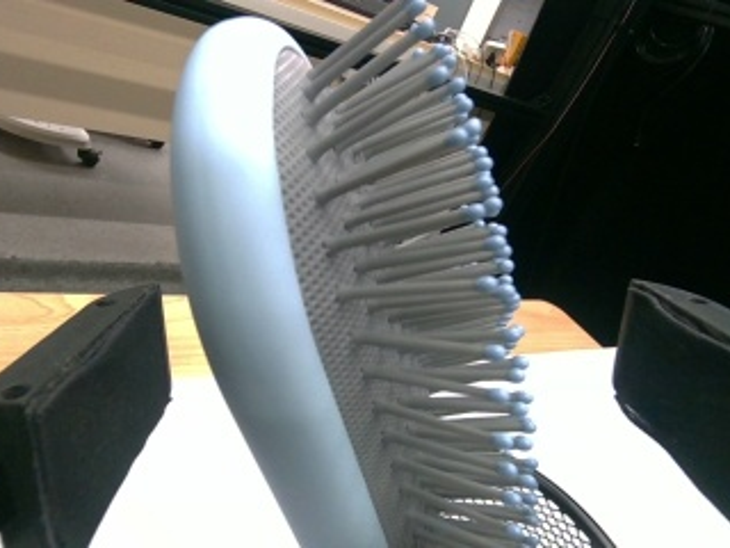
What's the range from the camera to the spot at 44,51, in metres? Close to 0.992 metres.
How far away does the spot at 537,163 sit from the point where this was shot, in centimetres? It's roughly 128.3 centimetres from the lens.
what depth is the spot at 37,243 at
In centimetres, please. Maybe 121.6 centimetres.
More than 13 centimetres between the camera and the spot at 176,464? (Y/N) Y
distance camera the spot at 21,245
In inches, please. Estimated at 46.8 inches.
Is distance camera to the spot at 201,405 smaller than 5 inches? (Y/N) N
